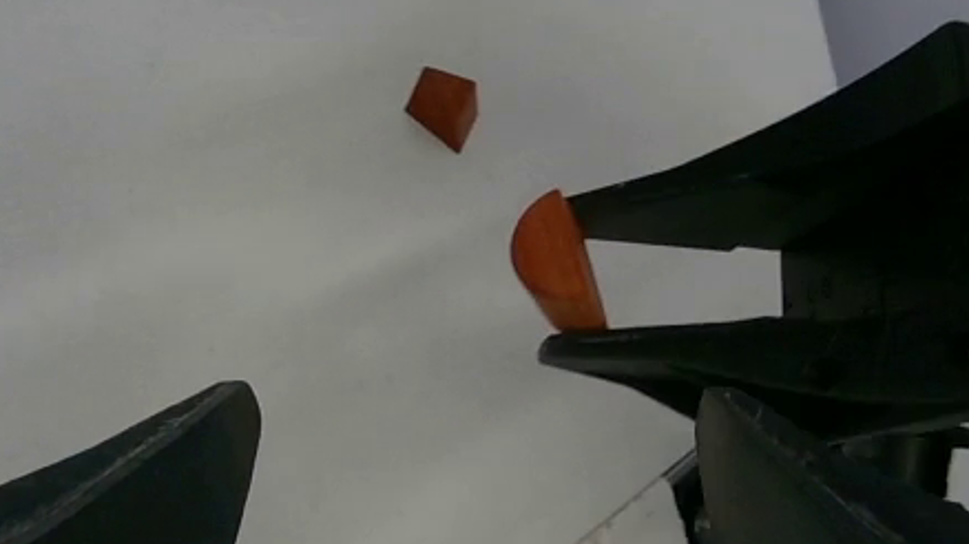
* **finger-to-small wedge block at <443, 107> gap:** 31.7 cm
